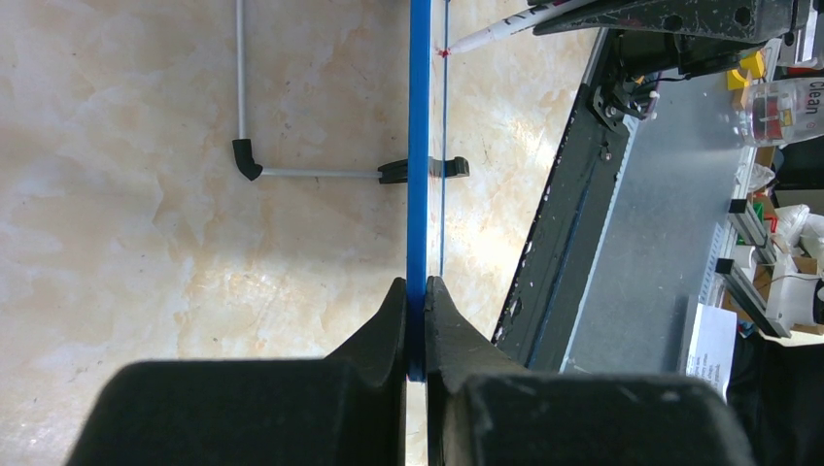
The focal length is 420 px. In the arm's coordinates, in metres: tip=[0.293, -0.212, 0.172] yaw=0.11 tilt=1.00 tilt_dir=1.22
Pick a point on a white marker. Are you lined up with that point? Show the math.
White marker: at (501, 33)
Going straight down, the gripper lands at: (281, 258)
Offset right in the image ≈ 0.099 m
Offset up in the image ≈ 0.138 m
Image right, in the arm's axes = (cos(yaw), sin(yaw)) = (cos(0.11), sin(0.11)) = (0.994, 0.110)
Image up, in the arm's axes = (-sin(yaw), cos(yaw)) = (-0.110, 0.994)
Move = offset right × image right + offset up × image up = 0.099 × (0.994, 0.110) + 0.138 × (-0.110, 0.994) = (0.083, 0.148) m
Target = tip + move = (0.293, -0.212) + (0.083, 0.148) = (0.376, -0.064) m
Distance to move = √(0.083² + 0.148²) = 0.170 m
Lined up (within 0.02 m)? 0.170 ≥ 0.02, so no
